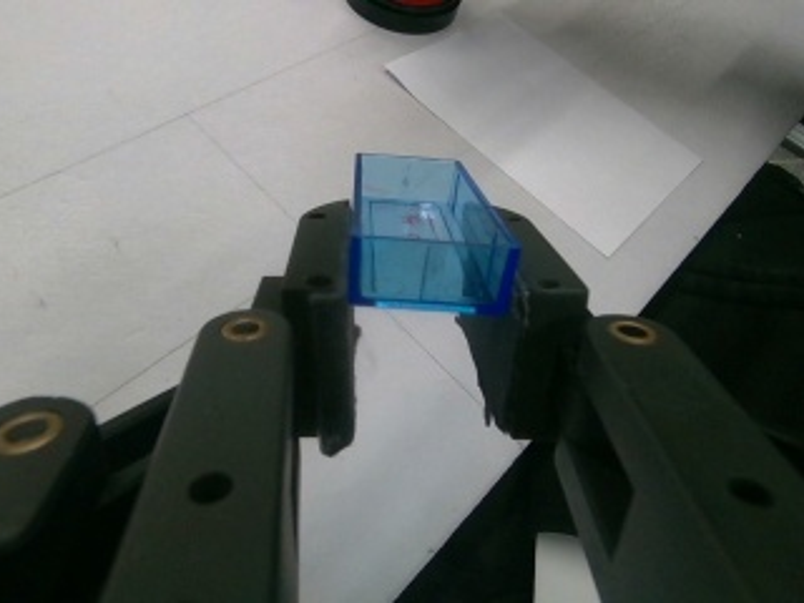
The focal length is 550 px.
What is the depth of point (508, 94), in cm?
29.4
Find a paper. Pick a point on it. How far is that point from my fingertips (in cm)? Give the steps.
Where the fingertips would meet: pixel (396, 278), depth ≈ 10.8 cm
Paper: pixel (569, 141), depth ≈ 28.4 cm
Ahead = object depth - fingertip depth = 28.4 - 10.8 = 17.6 cm
Right of the fingertips ≈ 9.8 cm
Down from the fingertips ≈ -7.9 cm
Total distance = √(ahead² + right² + down²) = √(17.6² + 9.8² + (-7.9)²) = 21.6 cm
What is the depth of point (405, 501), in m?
0.178
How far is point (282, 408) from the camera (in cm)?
6.5
